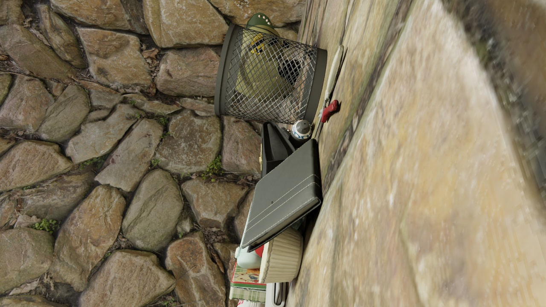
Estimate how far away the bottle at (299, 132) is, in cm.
89.7
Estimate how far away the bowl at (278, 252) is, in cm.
70.3
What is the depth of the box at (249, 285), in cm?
99.5
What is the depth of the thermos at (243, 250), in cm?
105.2
